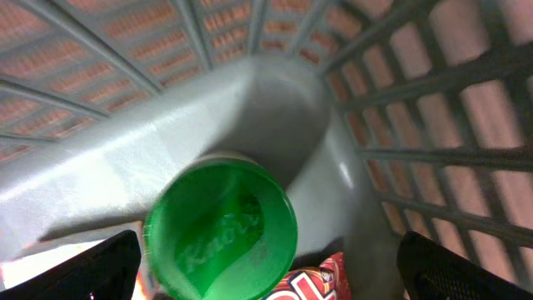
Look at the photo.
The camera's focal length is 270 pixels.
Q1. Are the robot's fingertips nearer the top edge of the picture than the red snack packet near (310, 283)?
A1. Yes.

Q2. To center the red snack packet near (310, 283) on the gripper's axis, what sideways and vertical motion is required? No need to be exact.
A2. Right: 3 centimeters and down: 10 centimeters.

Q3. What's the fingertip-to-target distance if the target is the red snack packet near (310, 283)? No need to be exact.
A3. Roughly 12 centimeters.

